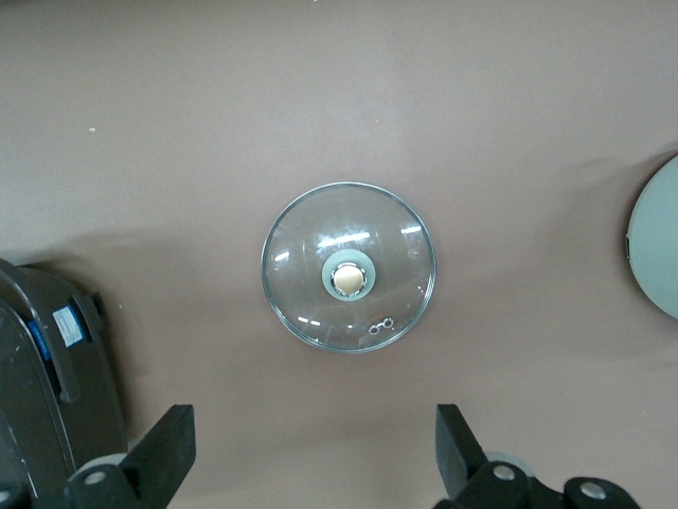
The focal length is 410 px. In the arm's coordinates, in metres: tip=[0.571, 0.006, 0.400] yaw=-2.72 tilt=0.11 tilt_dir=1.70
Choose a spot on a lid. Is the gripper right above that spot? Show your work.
Lid: at (350, 260)
Going straight down, the gripper lands at: (343, 251)
Error right in the image ~ 0.009 m
Error up in the image ~ -0.009 m
Image right, in the arm's axes = (cos(yaw), sin(yaw)) = (cos(-2.72), sin(-2.72)) = (-0.912, -0.409)
Image up, in the arm's axes = (-sin(yaw), cos(yaw)) = (0.409, -0.912)
Move = error right * image right + error up * image up = 0.009 * (-0.912, -0.409) + (-0.009) * (0.409, -0.912) = (-0.012, 0.005) m
New position = tip + move = (0.571, 0.006) + (-0.012, 0.005) = (0.559, 0.011) m
Distance to move = sqrt((-0.012)**2 + 0.005**2) = 0.013 m
Lined up (within 0.02 m)? 0.013 < 0.02, so yes
